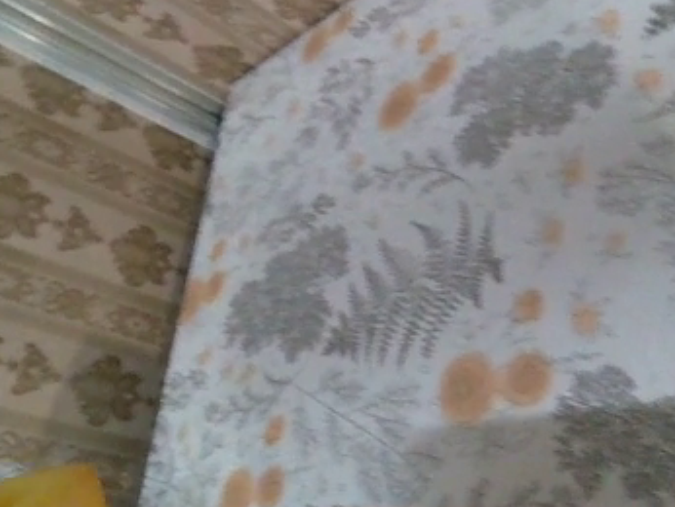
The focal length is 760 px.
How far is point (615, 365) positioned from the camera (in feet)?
1.15

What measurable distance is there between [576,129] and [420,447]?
19.9cm

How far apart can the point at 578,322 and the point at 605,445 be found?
0.205 ft

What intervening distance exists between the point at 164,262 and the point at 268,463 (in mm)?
344

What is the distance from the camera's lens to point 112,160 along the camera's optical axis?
2.664 feet

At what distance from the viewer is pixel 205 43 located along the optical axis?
2.605 ft

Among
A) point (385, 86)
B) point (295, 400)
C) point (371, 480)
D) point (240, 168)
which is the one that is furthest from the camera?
point (240, 168)

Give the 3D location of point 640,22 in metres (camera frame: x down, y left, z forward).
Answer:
(-0.129, -0.170, 0.410)

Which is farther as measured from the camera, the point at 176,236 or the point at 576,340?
the point at 176,236

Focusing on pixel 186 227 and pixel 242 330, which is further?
pixel 186 227

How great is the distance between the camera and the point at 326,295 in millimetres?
553

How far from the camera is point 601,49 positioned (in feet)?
1.40

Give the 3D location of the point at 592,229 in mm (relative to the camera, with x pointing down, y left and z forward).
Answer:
(-13, -132, 388)

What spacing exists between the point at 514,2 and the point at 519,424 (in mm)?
284

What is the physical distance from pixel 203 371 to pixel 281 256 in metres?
0.12

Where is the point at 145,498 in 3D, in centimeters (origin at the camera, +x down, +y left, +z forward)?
(20.2, 15.8, 65.0)

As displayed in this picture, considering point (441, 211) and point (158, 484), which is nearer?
point (441, 211)

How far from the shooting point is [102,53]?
0.80 metres

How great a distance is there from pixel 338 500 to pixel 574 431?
169mm

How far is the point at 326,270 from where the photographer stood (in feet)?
1.85

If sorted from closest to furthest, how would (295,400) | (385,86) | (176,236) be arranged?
1. (295,400)
2. (385,86)
3. (176,236)

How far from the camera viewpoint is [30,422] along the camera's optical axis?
697mm

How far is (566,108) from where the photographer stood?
0.43m
